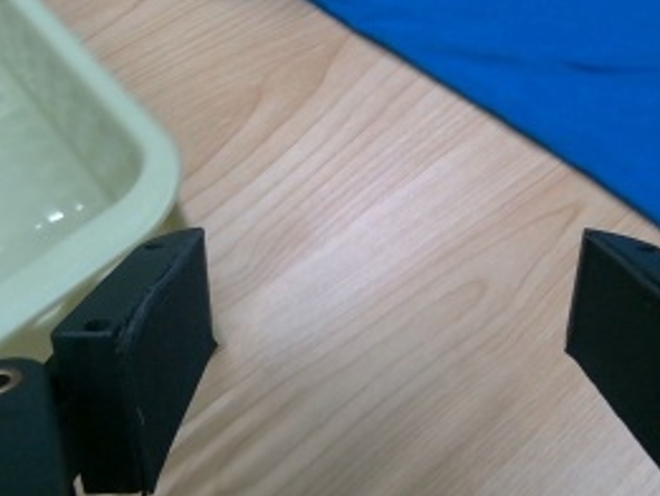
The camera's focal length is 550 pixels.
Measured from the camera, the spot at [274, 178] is 21.3 centimeters away.
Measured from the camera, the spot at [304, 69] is 24.6 centimeters away.
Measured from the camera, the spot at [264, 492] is 15.1 centimeters away.
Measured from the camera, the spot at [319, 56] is 25.1 centimeters away.
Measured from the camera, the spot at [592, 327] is 9.5 centimeters away.
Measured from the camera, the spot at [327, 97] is 23.6 centimeters away.
